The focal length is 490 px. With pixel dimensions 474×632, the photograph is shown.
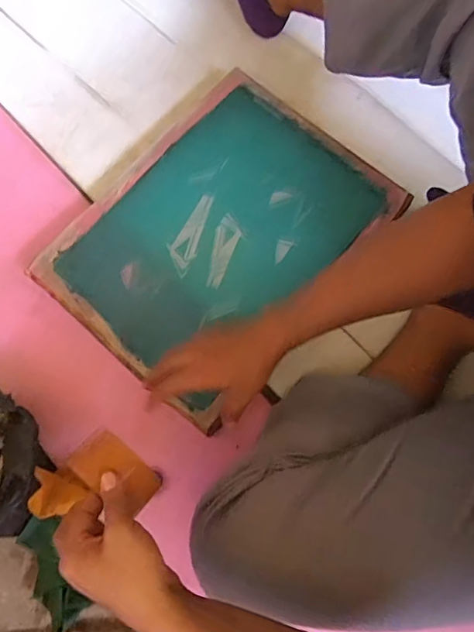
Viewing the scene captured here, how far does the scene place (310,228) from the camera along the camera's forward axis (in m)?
0.683

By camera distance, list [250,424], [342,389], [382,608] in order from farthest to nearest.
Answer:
[250,424] > [342,389] > [382,608]

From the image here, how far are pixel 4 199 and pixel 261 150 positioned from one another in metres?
0.403

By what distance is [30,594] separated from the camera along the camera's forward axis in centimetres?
62.9

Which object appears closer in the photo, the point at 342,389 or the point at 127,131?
the point at 342,389

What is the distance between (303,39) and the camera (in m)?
0.779

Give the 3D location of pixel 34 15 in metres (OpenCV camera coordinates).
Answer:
(-0.346, -0.514, 0.841)

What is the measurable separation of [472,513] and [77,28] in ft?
3.001

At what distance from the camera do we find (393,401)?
23.18 inches

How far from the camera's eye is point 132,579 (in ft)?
1.274

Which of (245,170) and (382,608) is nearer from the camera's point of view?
(382,608)

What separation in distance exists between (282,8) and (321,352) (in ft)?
1.779

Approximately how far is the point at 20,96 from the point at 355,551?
82.0cm

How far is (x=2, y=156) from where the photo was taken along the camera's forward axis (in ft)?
2.552

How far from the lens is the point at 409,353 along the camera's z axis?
0.670 metres

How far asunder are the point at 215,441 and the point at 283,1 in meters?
0.669

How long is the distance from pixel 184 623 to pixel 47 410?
39.0cm

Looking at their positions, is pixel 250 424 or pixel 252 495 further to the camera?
pixel 250 424

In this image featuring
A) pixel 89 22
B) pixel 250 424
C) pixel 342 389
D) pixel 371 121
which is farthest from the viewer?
pixel 89 22

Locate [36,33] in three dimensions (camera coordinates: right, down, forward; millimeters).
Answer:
(-340, -478, 833)

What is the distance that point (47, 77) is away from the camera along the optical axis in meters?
0.810

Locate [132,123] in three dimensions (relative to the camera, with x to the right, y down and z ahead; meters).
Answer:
(-0.168, -0.310, 0.794)

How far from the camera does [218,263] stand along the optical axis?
2.270 feet
